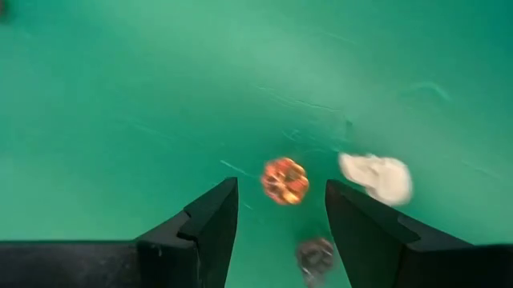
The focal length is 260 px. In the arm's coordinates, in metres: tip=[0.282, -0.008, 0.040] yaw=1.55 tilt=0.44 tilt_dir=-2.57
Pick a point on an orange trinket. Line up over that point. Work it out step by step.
Orange trinket: pixel (284, 181)
Going straight down, the gripper lands at: (294, 179)
Offset right in the image ≈ -0.006 m
Offset up in the image ≈ -0.001 m
Image right, in the arm's axes = (cos(yaw), sin(yaw)) = (cos(1.55), sin(1.55)) = (0.021, 1.000)
Image up, in the arm's axes = (-sin(yaw), cos(yaw)) = (-1.000, 0.021)
Move = offset right × image right + offset up × image up = -0.006 × (0.021, 1.000) + (-0.001) × (-1.000, 0.021) = (0.001, -0.006) m
Target = tip + move = (0.282, -0.008) + (0.001, -0.006) = (0.283, -0.014) m
Length of the move = √(0.001² + (-0.006)²) = 0.006 m
Lined up before moving (within 0.02 m)? 0.006 < 0.02, so yes
